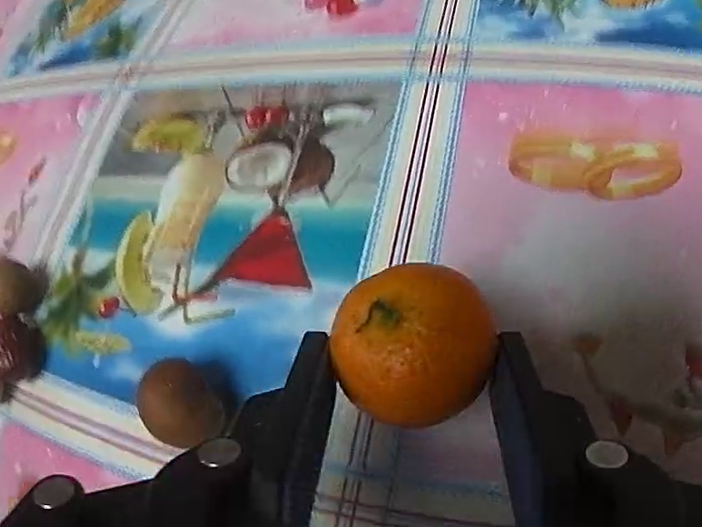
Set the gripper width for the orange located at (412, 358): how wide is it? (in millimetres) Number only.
34
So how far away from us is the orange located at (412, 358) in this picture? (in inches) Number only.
4.2
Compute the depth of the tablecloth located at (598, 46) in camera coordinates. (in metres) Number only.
0.189
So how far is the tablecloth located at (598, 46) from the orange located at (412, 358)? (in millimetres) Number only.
139
